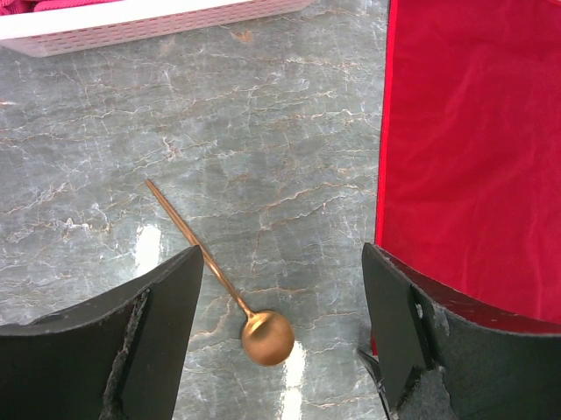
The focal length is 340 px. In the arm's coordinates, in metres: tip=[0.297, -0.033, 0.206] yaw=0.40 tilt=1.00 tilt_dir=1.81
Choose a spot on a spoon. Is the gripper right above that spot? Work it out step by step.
Spoon: pixel (266, 338)
Going straight down, the gripper lands at: (235, 249)
Offset right in the picture ~ 0.029 m
Offset up in the picture ~ -0.084 m
Picture right, in the arm's axes = (cos(yaw), sin(yaw)) = (cos(0.40), sin(0.40)) = (0.921, 0.389)
Picture up, in the arm's axes = (-sin(yaw), cos(yaw)) = (-0.389, 0.921)
Move = offset right * picture right + offset up * picture up = 0.029 * (0.921, 0.389) + (-0.084) * (-0.389, 0.921) = (0.059, -0.066) m
New position = tip + move = (0.297, -0.033) + (0.059, -0.066) = (0.356, -0.099) m
Distance to move = sqrt(0.059**2 + (-0.066)**2) = 0.089 m
Lined up (within 0.02 m)? 0.089 >= 0.02, so no
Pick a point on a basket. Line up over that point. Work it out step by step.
Basket: pixel (158, 26)
Going straight down, the gripper lands at: (235, 249)
Offset right in the picture ~ -0.074 m
Offset up in the picture ~ 0.193 m
Picture right, in the arm's axes = (cos(yaw), sin(yaw)) = (cos(0.40), sin(0.40)) = (0.921, 0.389)
Picture up, in the arm's axes = (-sin(yaw), cos(yaw)) = (-0.389, 0.921)
Move = offset right * picture right + offset up * picture up = -0.074 * (0.921, 0.389) + 0.193 * (-0.389, 0.921) = (-0.143, 0.149) m
New position = tip + move = (0.297, -0.033) + (-0.143, 0.149) = (0.154, 0.116) m
Distance to move = sqrt((-0.143)**2 + 0.149**2) = 0.207 m
Lined up already (within 0.02 m)? 0.207 >= 0.02, so no
